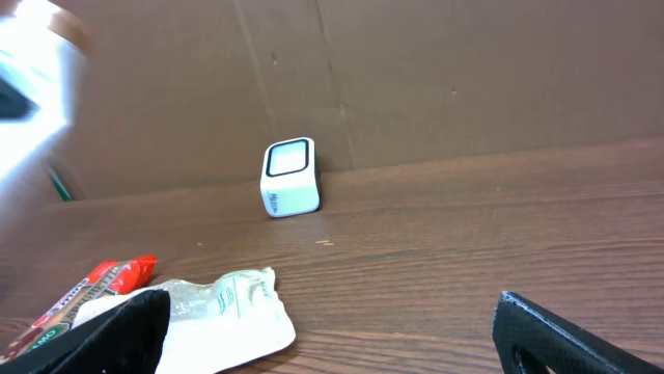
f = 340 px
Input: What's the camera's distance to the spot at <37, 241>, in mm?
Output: 704
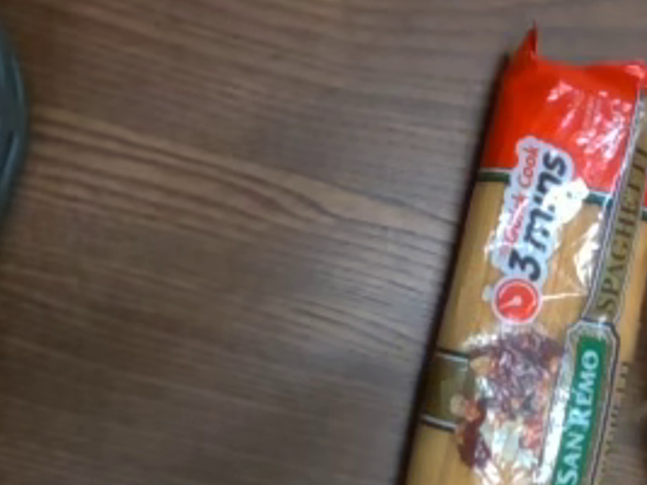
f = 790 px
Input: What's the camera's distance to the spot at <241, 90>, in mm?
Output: 352
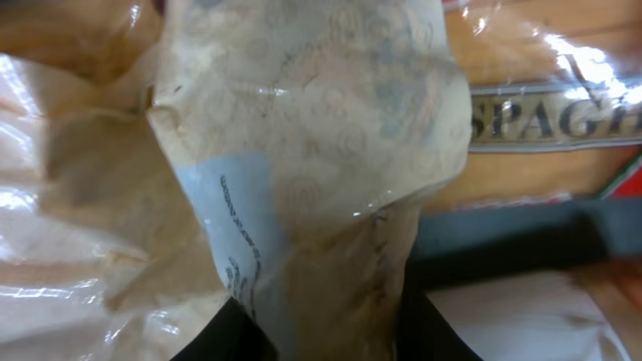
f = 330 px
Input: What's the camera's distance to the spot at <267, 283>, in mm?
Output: 68
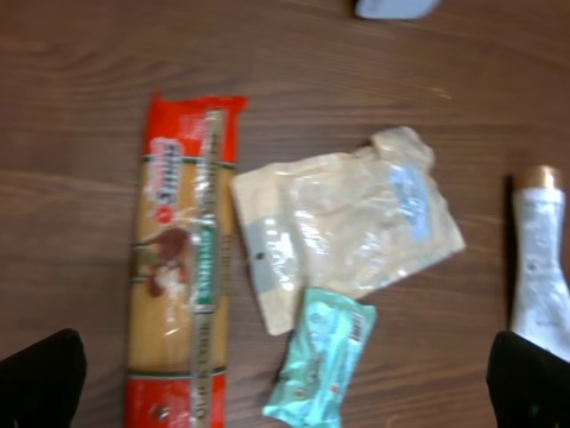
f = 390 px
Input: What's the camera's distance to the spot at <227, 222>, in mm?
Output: 347
